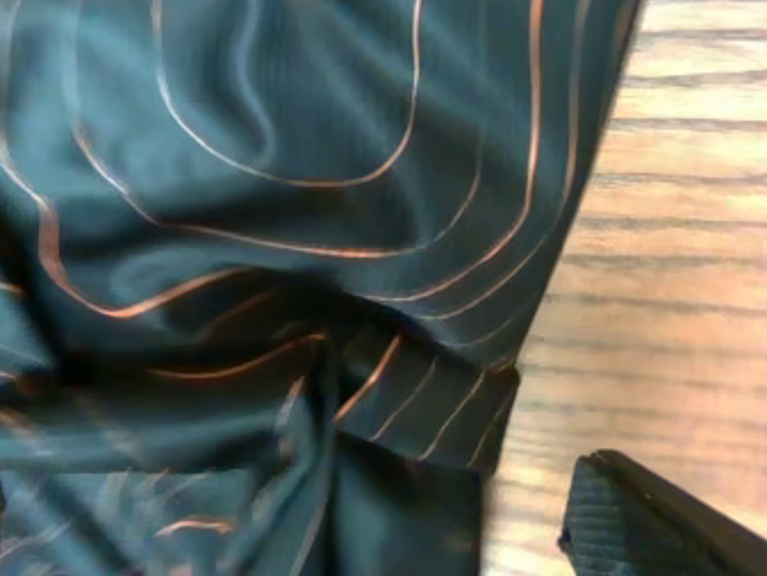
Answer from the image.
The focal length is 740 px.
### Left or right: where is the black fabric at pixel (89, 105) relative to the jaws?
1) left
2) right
1) left

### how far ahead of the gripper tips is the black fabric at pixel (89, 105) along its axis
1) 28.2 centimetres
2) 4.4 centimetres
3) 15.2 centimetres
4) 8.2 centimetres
4) 8.2 centimetres

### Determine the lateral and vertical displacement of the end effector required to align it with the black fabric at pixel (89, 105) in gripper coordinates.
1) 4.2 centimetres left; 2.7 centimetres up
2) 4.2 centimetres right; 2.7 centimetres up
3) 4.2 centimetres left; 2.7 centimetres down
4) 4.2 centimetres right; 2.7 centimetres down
1) 4.2 centimetres left; 2.7 centimetres up

